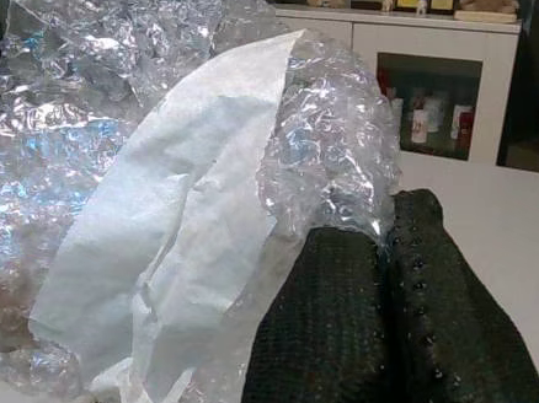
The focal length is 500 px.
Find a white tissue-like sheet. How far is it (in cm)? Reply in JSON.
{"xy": [160, 250], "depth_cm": 10.9}
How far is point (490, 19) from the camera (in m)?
1.028
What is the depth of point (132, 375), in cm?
11.2
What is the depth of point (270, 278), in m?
0.097
